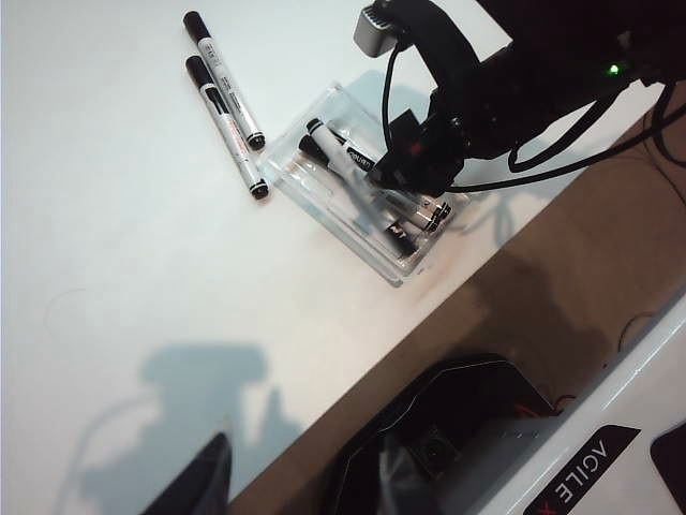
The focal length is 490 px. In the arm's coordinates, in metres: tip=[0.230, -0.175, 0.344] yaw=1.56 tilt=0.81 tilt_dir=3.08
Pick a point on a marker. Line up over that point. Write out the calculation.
Marker: at (196, 69)
Going straight down, the gripper lands at: (316, 419)
Error right in the image ~ -0.121 m
Error up in the image ~ 0.299 m
Image right, in the arm's axes = (cos(yaw), sin(yaw)) = (cos(1.56), sin(1.56)) = (0.011, 1.000)
Image up, in the arm's axes = (-sin(yaw), cos(yaw)) = (-1.000, 0.011)
Move = error right * image right + error up * image up = -0.121 * (0.011, 1.000) + 0.299 * (-1.000, 0.011) = (-0.300, -0.118) m
Target = tip + move = (0.230, -0.175) + (-0.300, -0.118) = (-0.070, -0.293) m
Length of the move = sqrt((-0.300)**2 + (-0.118)**2) = 0.322 m
Lined up before moving (within 0.02 m)? 0.322 >= 0.02, so no
